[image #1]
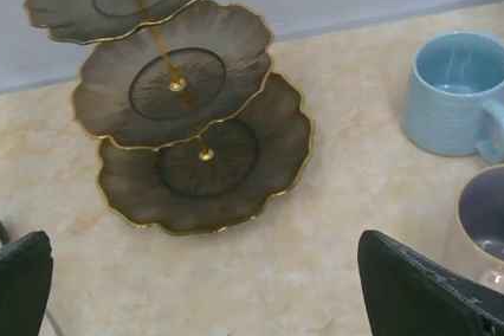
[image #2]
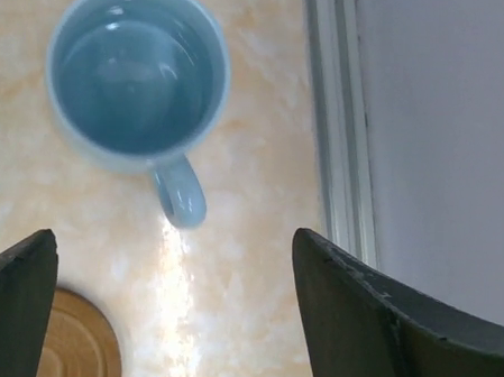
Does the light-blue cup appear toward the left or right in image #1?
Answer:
right
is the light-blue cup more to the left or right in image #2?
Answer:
left
